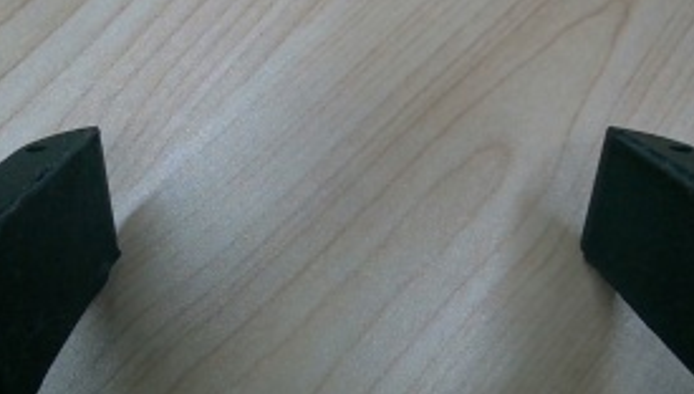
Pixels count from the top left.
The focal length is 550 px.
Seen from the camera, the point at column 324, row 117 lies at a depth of 11 cm.
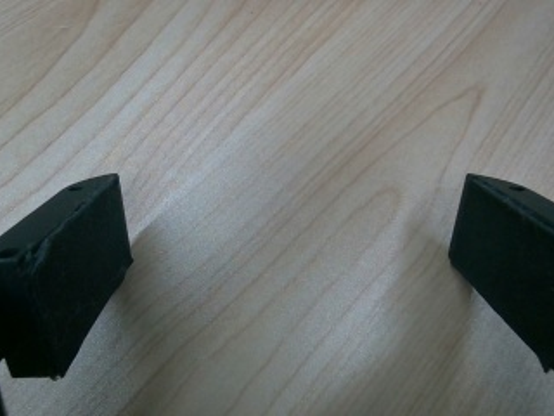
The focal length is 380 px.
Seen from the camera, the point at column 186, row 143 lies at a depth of 11 cm.
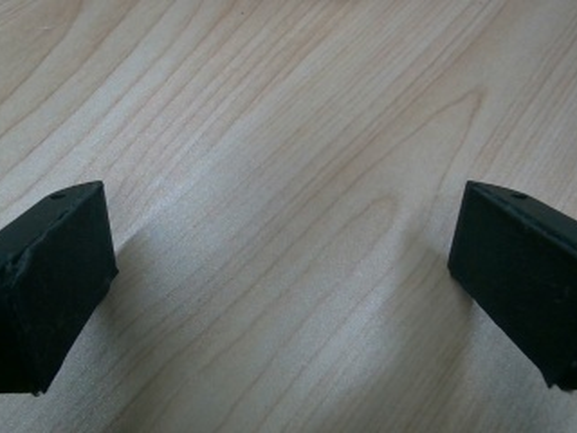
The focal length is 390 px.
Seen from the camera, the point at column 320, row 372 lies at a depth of 9 cm.
